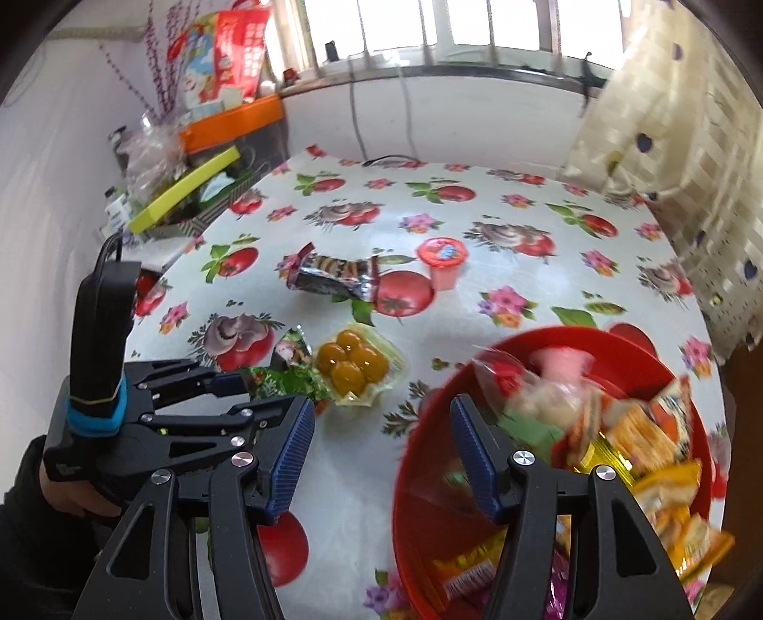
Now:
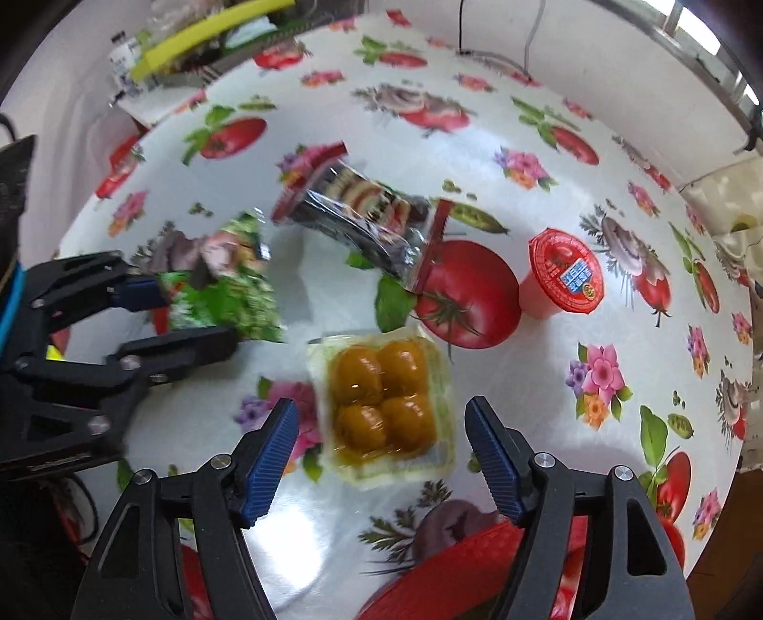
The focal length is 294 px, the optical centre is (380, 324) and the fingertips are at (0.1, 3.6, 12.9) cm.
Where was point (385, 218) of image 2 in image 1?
[344, 273]
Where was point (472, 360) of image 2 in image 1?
[414, 320]
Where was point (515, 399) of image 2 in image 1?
[448, 330]
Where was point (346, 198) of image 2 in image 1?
[321, 267]
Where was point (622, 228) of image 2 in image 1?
[498, 225]
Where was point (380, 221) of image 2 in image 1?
[342, 275]
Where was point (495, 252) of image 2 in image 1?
[410, 270]
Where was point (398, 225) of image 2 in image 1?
[353, 275]
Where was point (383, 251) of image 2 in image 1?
[349, 289]
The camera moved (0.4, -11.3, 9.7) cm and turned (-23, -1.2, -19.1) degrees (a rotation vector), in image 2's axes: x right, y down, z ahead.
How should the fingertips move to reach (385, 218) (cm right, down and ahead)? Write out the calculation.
Match in image 1: (344, 273)
Lens distortion: small
Without the rotation = (344, 273) rotated by (23, 1.2, 19.1) degrees = (388, 127)
Disparity in y = 127 - 218 = -91 px
Pixels from centre = 127 - 324 = -197 px
Depth = (focal length * move down - pixels from centre * move ahead) / disparity = (294 * (-11.3) - (-197) * 9.7) / (-91) = (-3322.2 - (-1910.9)) / (-91) = -1411.3 / (-91) = 15.5 cm
Right of the camera: about 0.2 cm
Down from the camera: about -5.8 cm
Offset = (right, down, depth) - fingertips = (0.2, -5.8, 15.5) - (0.1, 3.6, 12.9) = (0.1, -9.4, 2.6) cm
Between the fingers? no
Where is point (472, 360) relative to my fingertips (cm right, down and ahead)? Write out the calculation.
Match in image 1: (414, 320)
Lens distortion: small
Without the rotation = (414, 320) rotated by (23, 1.2, 19.1) degrees = (444, 211)
Disparity in y = 211 - 360 = -149 px
Pixels from centre = 211 - 324 = -113 px
Depth = (focal length * move down - pixels from centre * move ahead) / disparity = (294 * (-11.3) - (-113) * 9.7) / (-149) = (-3322.2 - (-1096.1)) / (-149) = -2226.1 / (-149) = 14.9 cm
Right of the camera: about 4.8 cm
Down from the camera: about 1.9 cm
Offset = (right, down, depth) - fingertips = (4.8, 1.9, 14.9) - (0.1, 3.6, 12.9) = (4.7, -1.7, 2.0) cm
Between the fingers? no
